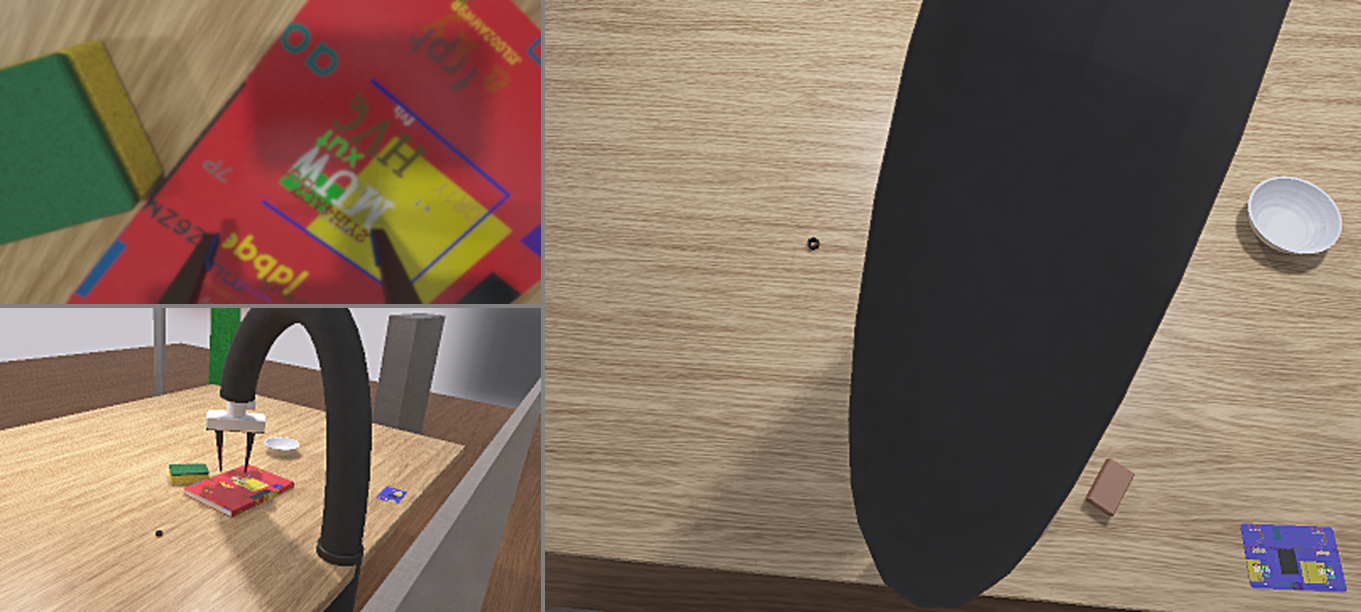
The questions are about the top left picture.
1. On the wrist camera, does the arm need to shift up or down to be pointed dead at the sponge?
up
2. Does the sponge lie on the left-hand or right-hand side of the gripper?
left
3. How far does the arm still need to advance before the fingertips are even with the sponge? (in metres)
0.008 m
